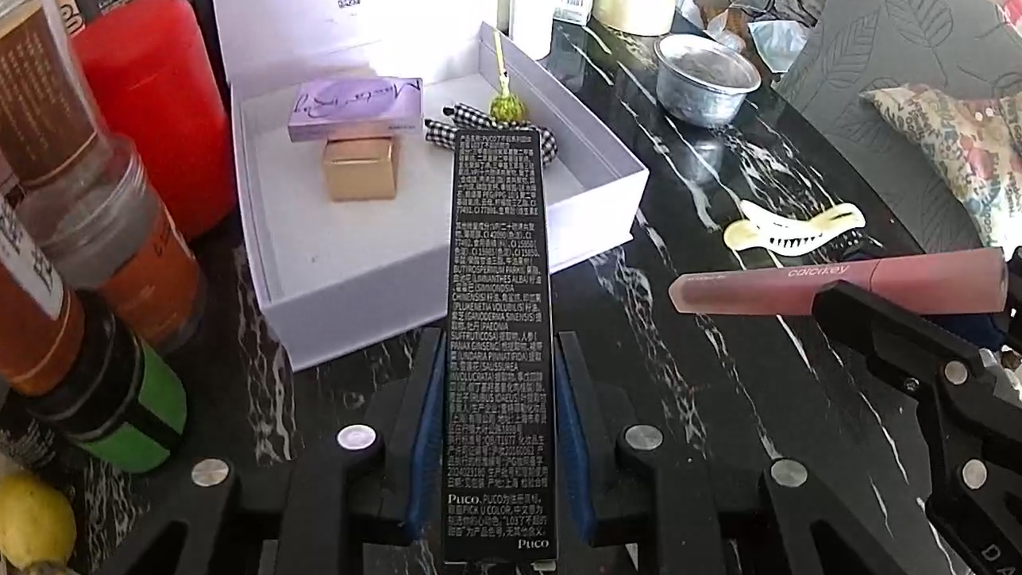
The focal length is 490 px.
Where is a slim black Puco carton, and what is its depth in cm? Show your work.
Location: (501, 317)
Endpoints: (444, 345), (553, 344)
Apparent span = sqrt((553 - 444)^2 + (345 - 344)^2) = 109 px
Physical span ≈ 2.5 cm
Depth = focal length * physical span / apparent span = 490 * 2.5 / 109 = 11.2 cm
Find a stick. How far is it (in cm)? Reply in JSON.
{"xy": [509, 106], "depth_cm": 35.9}
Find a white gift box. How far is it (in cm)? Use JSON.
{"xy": [418, 285], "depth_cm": 23.8}
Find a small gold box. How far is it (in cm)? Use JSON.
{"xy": [362, 170], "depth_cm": 29.9}
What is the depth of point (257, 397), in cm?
22.5
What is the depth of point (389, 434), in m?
0.082
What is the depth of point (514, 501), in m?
0.093
